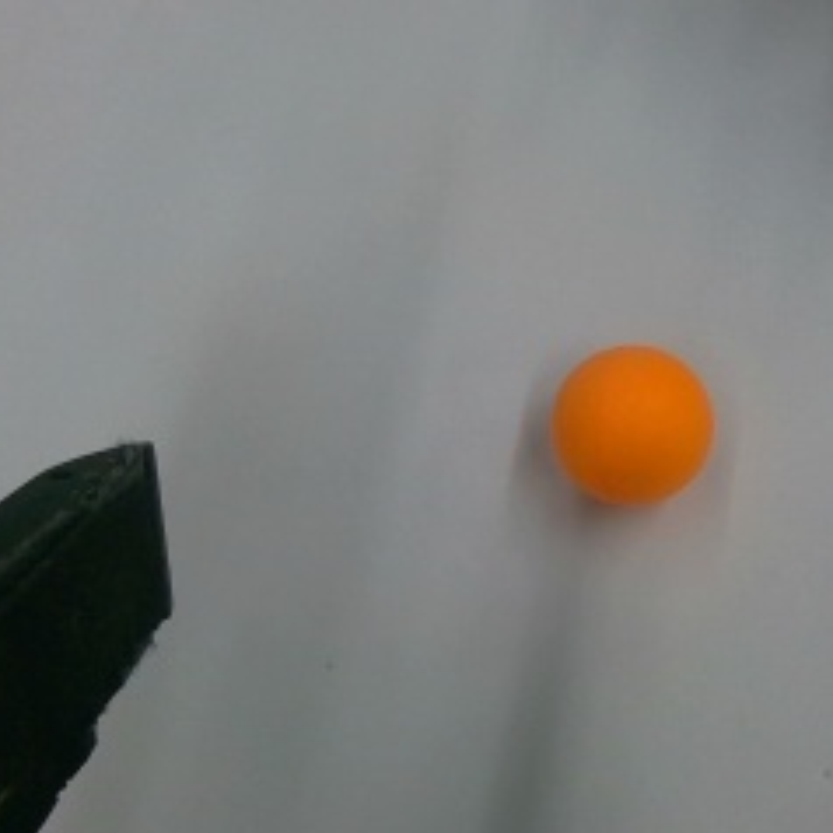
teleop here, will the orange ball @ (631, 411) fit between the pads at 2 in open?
yes
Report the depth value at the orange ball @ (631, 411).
~7.0 in
